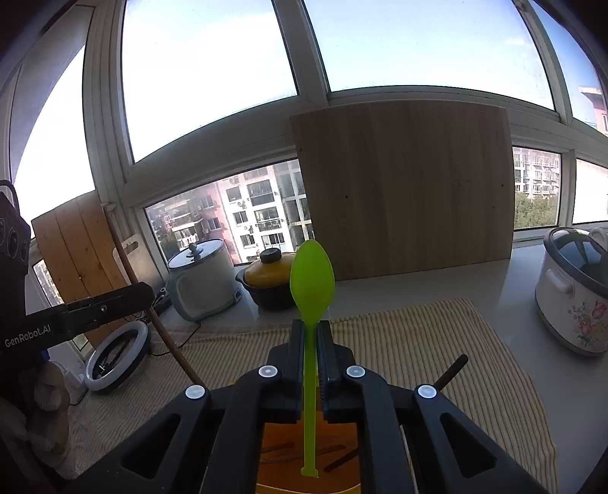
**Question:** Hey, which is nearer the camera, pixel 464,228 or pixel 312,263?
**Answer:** pixel 312,263

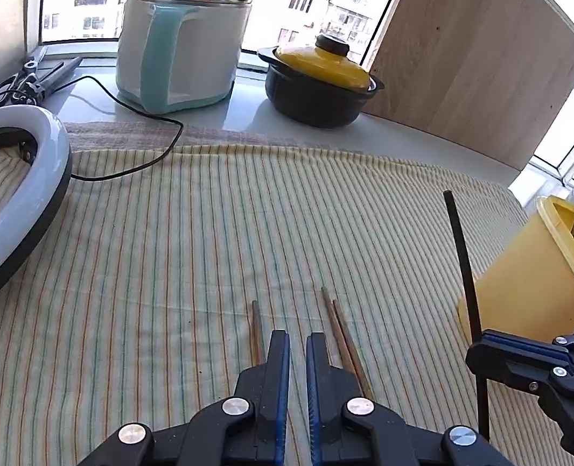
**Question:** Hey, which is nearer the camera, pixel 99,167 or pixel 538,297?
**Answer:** pixel 538,297

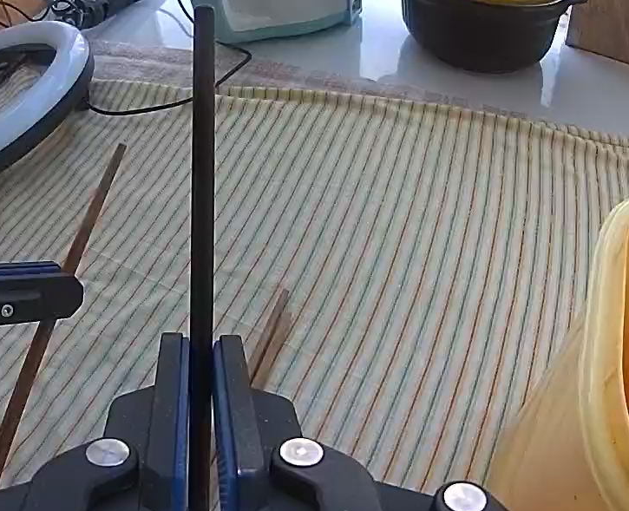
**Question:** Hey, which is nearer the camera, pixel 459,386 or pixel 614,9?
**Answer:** pixel 459,386

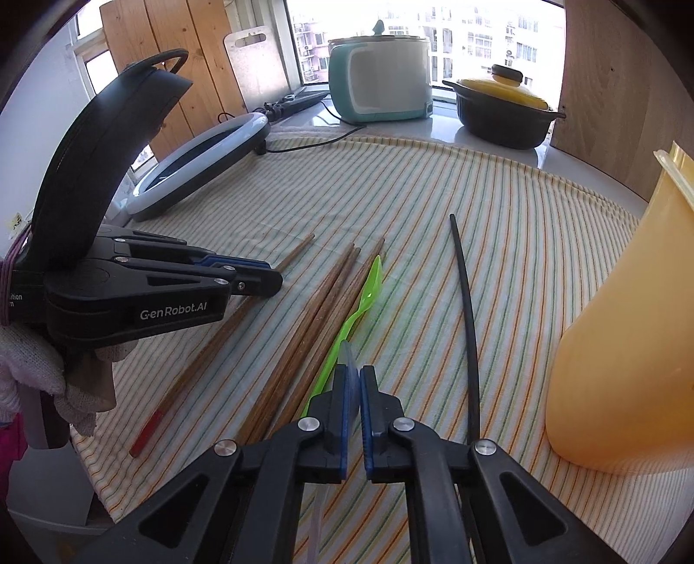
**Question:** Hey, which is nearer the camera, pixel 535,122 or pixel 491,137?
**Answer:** pixel 535,122

